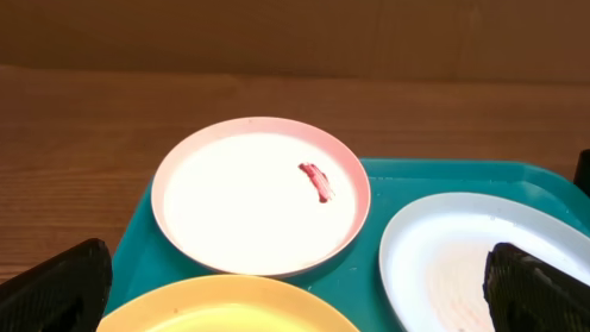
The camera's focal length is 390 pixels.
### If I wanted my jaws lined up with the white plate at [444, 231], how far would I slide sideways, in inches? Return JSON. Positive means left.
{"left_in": -4.8}

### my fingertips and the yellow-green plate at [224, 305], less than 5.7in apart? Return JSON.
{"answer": false}

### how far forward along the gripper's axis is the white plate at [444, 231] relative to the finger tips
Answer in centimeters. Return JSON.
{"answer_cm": 18.1}

